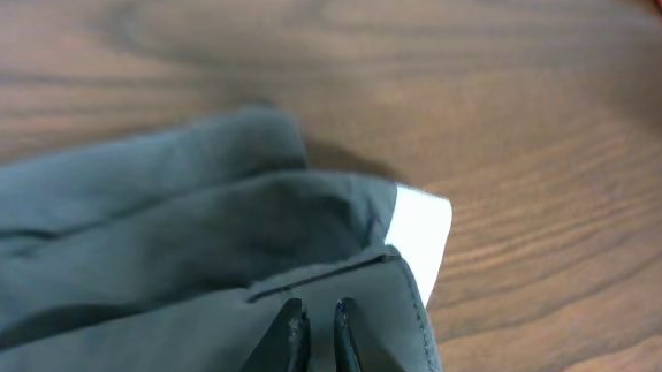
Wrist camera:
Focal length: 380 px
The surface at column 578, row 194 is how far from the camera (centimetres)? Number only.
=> 22.9
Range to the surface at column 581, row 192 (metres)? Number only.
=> 0.230
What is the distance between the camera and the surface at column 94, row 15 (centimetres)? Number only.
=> 19.3
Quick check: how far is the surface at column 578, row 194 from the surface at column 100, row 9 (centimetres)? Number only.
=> 29.3
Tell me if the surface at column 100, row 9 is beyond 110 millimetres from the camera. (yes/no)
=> yes
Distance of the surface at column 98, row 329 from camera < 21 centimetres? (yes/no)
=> yes
